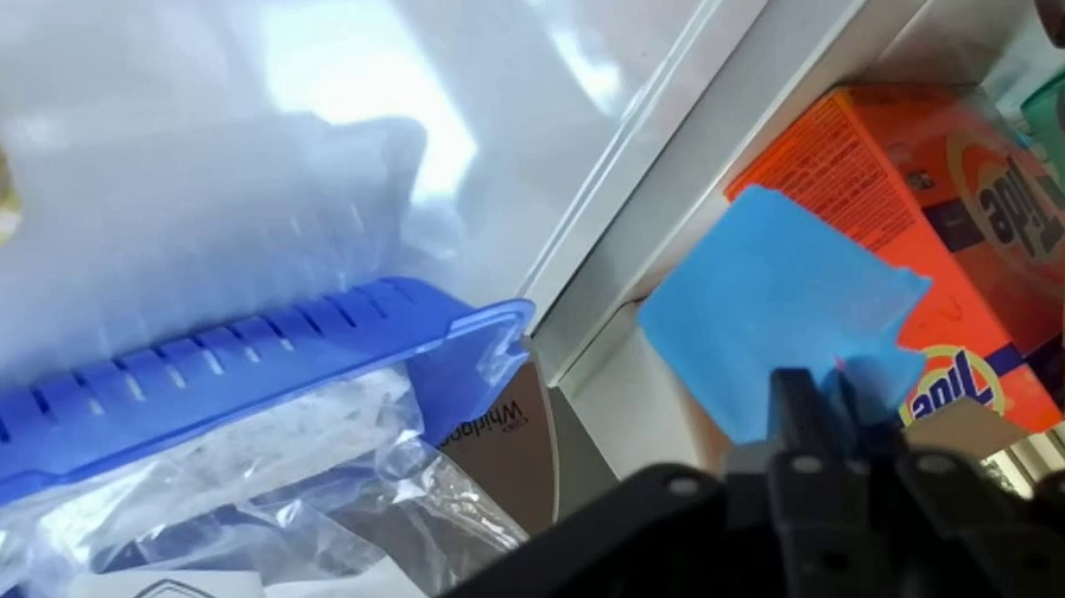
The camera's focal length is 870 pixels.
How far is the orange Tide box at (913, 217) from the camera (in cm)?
46.4
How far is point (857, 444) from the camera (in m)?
0.141
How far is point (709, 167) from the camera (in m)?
0.500
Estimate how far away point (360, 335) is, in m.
0.327
